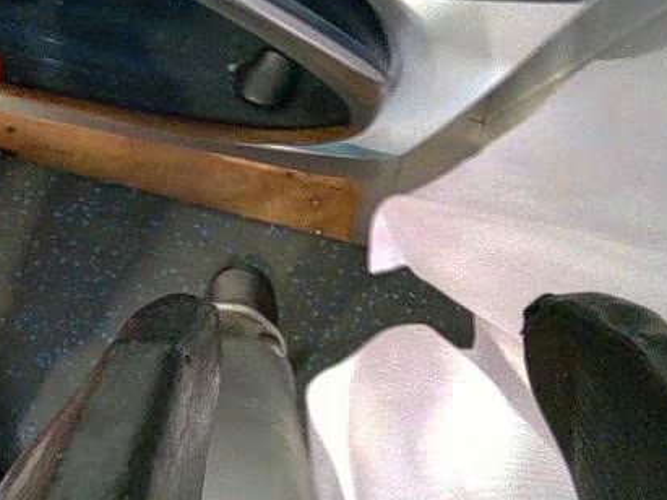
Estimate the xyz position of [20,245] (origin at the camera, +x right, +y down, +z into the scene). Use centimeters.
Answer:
(-31.4, -0.4, 62.7)

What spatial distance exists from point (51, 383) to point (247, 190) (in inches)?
11.03

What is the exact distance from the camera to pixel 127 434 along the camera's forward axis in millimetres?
62

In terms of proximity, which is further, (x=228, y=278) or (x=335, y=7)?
(x=228, y=278)

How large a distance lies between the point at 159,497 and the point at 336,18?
177 millimetres

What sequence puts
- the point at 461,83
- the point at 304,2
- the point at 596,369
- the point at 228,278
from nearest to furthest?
1. the point at 596,369
2. the point at 304,2
3. the point at 461,83
4. the point at 228,278

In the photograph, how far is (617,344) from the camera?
0.269 feet

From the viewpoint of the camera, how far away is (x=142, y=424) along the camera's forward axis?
2.50 inches

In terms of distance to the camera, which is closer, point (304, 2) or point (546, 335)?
point (546, 335)

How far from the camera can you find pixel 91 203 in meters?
0.628

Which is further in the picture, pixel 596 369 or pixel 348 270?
pixel 348 270

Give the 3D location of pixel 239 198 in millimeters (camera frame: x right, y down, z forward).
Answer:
(-96, -52, 654)

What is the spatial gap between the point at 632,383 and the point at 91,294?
0.622 meters

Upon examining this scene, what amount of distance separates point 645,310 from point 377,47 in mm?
171

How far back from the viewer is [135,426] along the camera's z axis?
0.207 ft

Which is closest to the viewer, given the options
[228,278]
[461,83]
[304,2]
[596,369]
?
[596,369]

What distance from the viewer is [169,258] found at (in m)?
0.637

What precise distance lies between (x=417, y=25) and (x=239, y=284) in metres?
0.385

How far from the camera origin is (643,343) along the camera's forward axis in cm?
7.9

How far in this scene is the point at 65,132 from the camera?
63.7 centimetres

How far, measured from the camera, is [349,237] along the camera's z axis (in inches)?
26.16

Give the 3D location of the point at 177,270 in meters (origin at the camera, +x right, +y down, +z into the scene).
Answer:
(-0.156, 0.020, 0.638)

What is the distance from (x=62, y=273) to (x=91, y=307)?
0.045 metres
